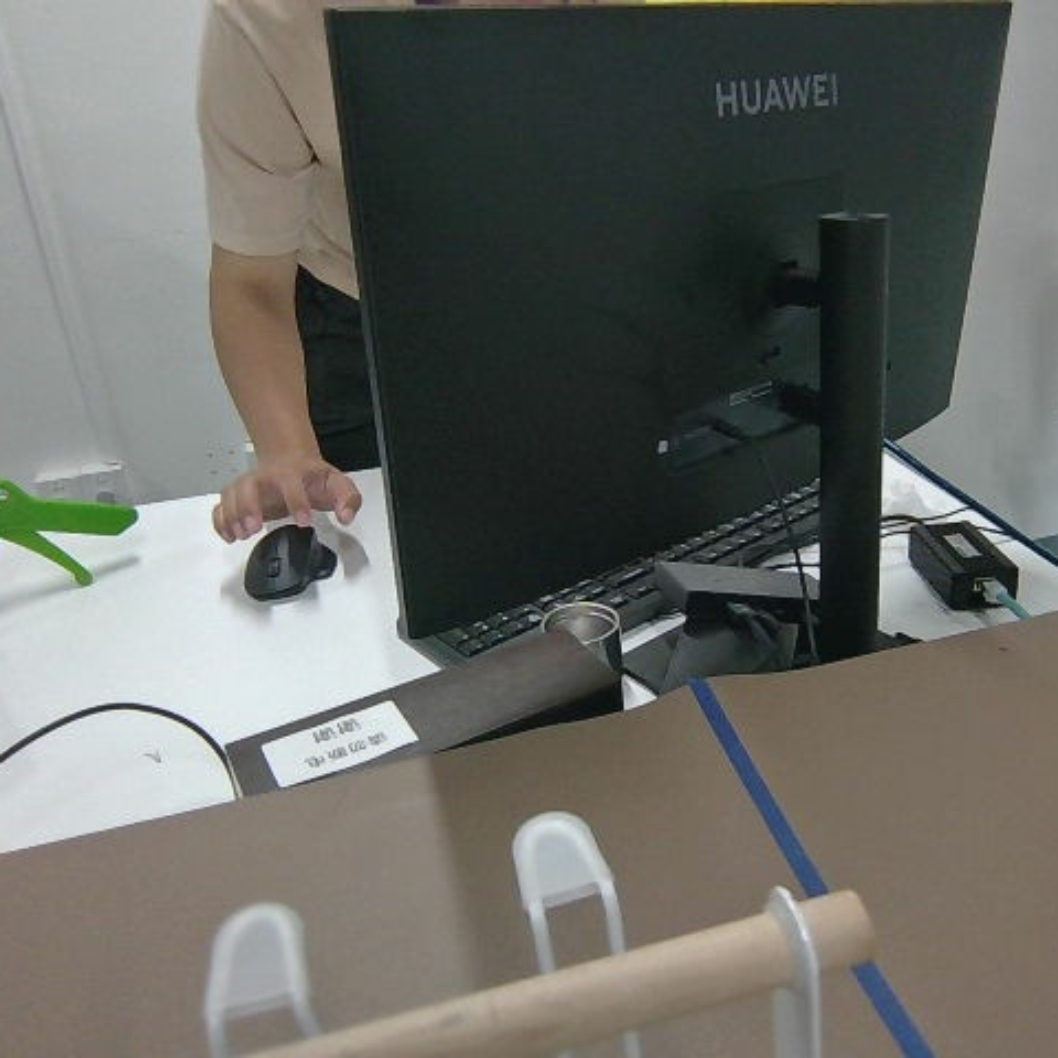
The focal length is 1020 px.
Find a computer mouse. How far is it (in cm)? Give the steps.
Position in the image: (289, 556)
Endpoints: (245, 586), (318, 541)
Size in pixels = √((318 - 245)² + (586 - 541)²) = 86 px
Real size ≈ 7.6 cm
Distance from the camera = focal length · real size / size in pixels = 1020 · 7.6 / 86 = 90.1 cm
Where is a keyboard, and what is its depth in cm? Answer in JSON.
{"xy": [750, 538], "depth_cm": 90.3}
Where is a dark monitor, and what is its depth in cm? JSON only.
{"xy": [589, 186], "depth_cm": 52.3}
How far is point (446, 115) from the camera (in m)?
0.46
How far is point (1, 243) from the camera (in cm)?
200.5
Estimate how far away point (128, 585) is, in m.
0.93
